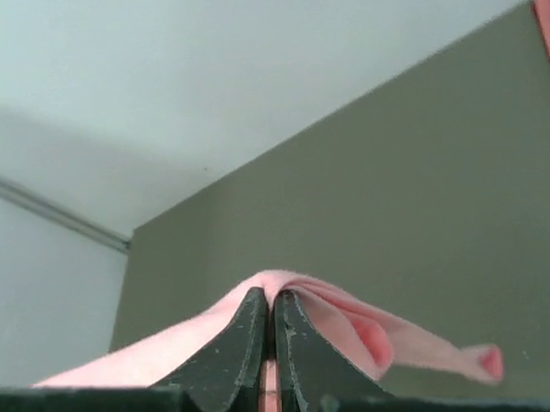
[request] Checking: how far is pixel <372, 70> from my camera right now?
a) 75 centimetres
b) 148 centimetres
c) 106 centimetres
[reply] a
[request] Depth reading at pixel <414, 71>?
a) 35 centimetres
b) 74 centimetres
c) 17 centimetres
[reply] b
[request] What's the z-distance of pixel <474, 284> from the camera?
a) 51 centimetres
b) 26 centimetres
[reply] a
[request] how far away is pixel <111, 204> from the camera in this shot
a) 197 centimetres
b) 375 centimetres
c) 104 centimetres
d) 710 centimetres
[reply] c
